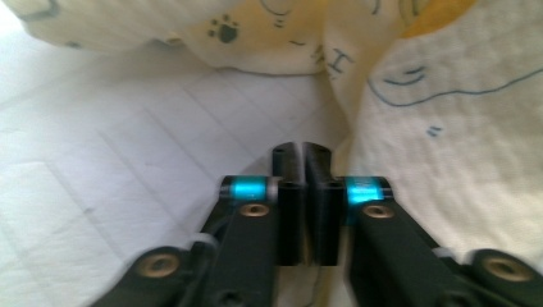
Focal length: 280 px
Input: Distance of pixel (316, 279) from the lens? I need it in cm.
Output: That's 8.7 cm.
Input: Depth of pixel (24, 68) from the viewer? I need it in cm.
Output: Roughly 11.4 cm.
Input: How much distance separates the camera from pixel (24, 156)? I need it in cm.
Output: 9.8 cm.
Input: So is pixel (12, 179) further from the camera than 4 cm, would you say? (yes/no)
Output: Yes
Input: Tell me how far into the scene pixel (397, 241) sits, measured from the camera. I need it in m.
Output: It's roughly 0.060 m from the lens.
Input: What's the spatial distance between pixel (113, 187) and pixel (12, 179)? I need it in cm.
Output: Just about 3.2 cm.
